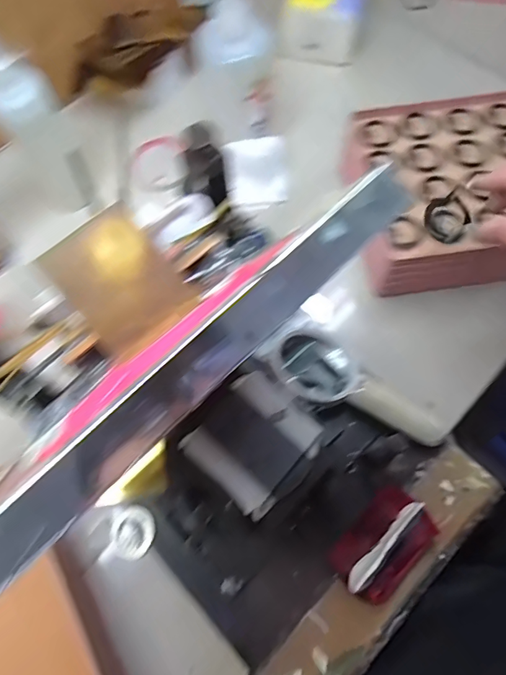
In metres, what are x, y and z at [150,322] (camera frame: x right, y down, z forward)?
(-0.067, -0.010, 0.293)

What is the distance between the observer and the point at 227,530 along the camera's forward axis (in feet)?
1.225

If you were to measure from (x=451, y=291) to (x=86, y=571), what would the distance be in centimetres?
43.0

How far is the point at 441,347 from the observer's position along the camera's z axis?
1.455 ft

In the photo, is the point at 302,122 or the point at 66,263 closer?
the point at 66,263

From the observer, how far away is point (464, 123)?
1.520ft

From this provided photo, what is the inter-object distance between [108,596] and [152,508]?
7.8 cm

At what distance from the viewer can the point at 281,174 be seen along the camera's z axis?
51.4 centimetres

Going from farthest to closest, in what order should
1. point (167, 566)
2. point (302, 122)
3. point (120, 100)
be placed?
point (302, 122) → point (120, 100) → point (167, 566)

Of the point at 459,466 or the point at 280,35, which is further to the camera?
the point at 280,35

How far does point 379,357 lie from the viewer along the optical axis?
0.437m

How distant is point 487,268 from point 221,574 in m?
0.380

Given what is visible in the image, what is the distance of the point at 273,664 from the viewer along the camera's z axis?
1.139 feet

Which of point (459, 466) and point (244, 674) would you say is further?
point (459, 466)

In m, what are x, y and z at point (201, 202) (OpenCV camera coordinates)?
(-0.037, -0.095, 0.316)

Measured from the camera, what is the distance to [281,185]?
514 mm

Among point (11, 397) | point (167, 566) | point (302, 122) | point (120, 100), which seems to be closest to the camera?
point (11, 397)

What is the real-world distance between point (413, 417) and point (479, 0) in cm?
62.3

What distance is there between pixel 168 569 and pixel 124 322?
0.723 feet

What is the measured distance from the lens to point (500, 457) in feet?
3.057

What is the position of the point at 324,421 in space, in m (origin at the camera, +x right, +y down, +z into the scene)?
(0.061, 0.072, 0.386)

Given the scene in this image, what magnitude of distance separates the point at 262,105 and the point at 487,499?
1.419 feet

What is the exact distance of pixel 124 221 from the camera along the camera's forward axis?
0.954 feet
